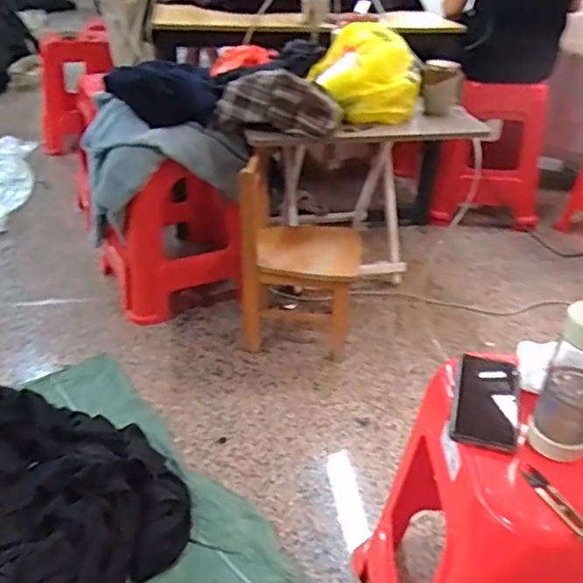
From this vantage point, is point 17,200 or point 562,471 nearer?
point 562,471

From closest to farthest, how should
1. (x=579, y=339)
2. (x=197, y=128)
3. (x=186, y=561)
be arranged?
(x=579, y=339), (x=186, y=561), (x=197, y=128)

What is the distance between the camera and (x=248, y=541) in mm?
1124

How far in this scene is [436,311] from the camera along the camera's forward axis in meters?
1.759

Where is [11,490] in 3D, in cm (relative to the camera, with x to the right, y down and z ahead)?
(-50.9, 36.2, 110.8)

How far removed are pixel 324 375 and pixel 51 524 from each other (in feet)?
2.386

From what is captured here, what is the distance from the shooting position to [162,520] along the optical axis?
1.109 m

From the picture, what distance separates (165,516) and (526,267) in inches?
57.19

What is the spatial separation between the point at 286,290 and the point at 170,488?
768 millimetres

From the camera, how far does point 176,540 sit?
1.095 meters

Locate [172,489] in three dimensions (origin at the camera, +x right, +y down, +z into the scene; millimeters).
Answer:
(-229, 383, 1176)

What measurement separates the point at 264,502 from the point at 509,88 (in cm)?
167.8

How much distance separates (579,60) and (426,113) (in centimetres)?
95.1

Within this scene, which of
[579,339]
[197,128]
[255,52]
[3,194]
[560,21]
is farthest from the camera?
[3,194]

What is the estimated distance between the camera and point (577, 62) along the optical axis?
224.1cm

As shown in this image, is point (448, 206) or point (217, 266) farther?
point (448, 206)

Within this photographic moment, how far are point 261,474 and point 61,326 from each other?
75.3cm

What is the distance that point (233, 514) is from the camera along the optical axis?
1167mm

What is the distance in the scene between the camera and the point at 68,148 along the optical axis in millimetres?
2711

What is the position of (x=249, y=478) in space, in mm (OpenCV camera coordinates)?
(-87, 383, 1247)

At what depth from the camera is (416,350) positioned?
1.619 m

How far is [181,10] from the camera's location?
1855mm

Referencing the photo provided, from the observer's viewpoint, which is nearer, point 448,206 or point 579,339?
point 579,339
